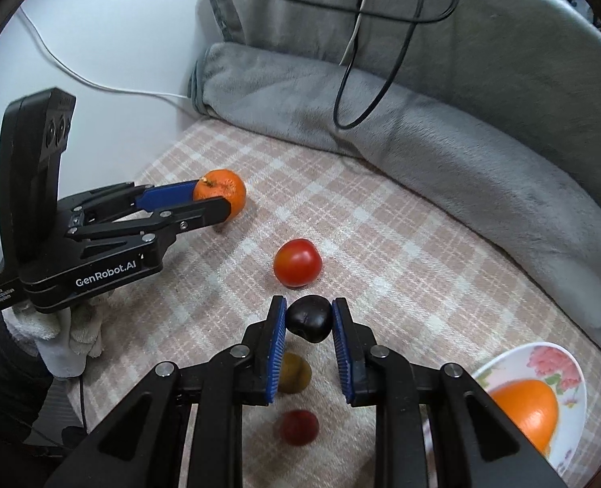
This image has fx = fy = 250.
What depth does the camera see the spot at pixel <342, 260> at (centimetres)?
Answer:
approx. 17.8 centimetres
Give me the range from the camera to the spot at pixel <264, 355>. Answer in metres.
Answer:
approx. 0.079 metres
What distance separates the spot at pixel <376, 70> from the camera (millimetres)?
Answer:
approx. 176 millimetres
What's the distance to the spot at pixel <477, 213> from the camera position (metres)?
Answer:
approx. 0.155 metres
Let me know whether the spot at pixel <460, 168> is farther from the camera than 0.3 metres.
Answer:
nope
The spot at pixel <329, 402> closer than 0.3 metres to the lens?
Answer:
yep
